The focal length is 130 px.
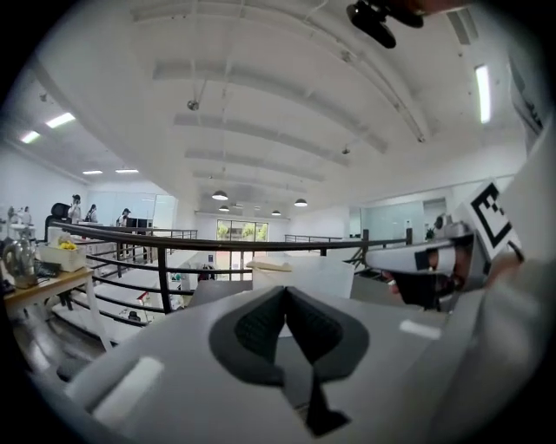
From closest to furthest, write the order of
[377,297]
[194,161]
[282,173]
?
[377,297] < [194,161] < [282,173]

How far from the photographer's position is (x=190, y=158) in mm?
3820

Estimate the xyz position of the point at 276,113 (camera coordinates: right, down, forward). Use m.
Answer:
(-0.149, -2.650, 2.619)

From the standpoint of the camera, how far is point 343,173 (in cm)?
512.3

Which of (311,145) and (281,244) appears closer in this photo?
(281,244)

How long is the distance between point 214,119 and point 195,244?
3521mm

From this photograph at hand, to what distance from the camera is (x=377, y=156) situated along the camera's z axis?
3.80 m

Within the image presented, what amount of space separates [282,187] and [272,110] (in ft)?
13.22

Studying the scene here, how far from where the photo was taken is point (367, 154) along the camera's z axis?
12.653ft

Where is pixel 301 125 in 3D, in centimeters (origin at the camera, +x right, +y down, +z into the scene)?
(48.4, -259.5, 300.1)

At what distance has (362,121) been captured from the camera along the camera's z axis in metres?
2.52

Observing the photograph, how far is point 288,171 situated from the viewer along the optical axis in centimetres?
520.4

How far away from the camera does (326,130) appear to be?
3.10 meters

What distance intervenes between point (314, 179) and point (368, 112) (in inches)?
143.32

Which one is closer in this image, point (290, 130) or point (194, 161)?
point (290, 130)

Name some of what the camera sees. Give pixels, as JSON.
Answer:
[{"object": "container", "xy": [317, 277]}]

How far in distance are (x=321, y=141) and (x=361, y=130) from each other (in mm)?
1265

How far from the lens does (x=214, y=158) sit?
4098 millimetres
